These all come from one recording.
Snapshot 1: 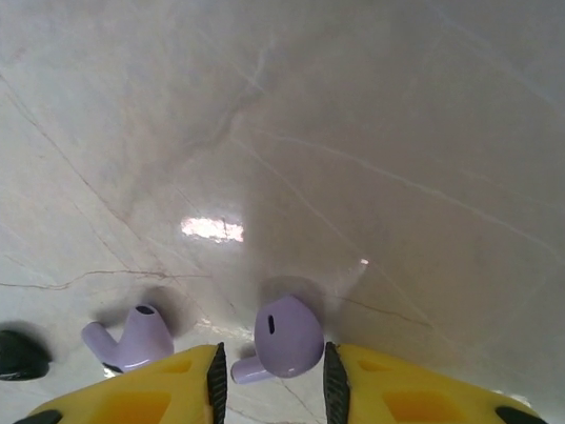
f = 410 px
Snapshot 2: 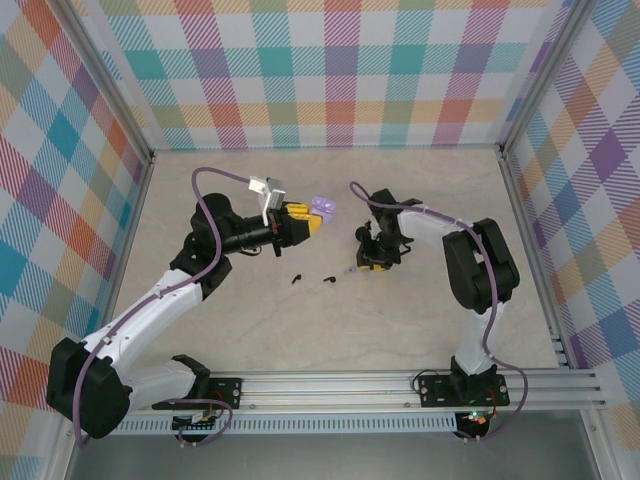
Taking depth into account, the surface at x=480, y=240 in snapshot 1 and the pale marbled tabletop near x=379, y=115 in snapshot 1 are 2.8 cm apart.
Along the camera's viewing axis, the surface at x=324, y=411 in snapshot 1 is 10.6 cm out.
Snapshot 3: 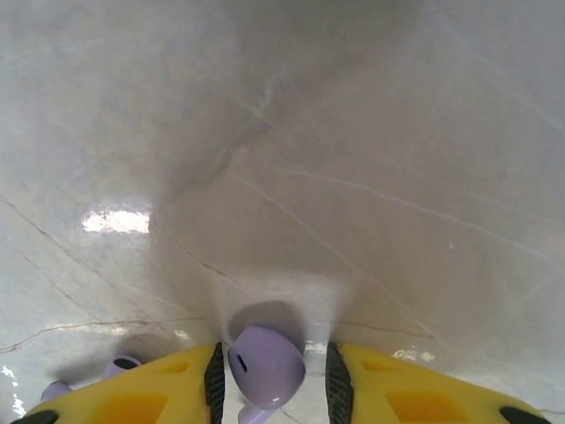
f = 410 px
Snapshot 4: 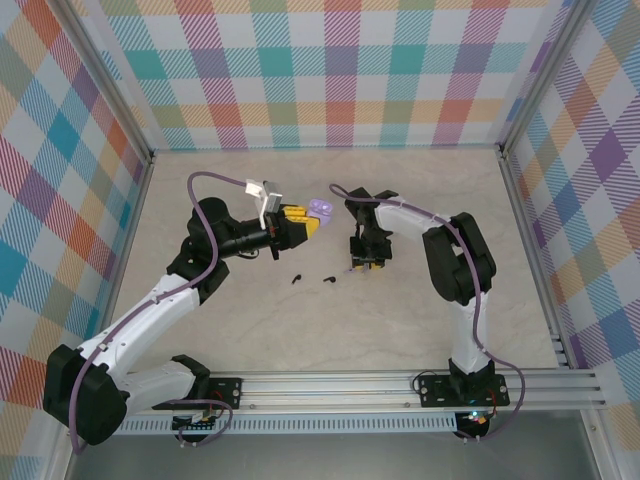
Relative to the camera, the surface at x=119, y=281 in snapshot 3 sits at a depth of 8.5 cm.
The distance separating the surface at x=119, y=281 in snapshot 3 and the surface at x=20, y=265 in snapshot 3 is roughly 2.1 cm.
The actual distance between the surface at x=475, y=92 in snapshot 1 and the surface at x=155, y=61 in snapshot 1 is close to 5.5 cm.
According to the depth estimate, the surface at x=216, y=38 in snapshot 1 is 7.1 cm from the camera.
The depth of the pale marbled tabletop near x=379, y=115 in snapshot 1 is 6.8 cm.
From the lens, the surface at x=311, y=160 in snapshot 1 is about 7.6 cm away.
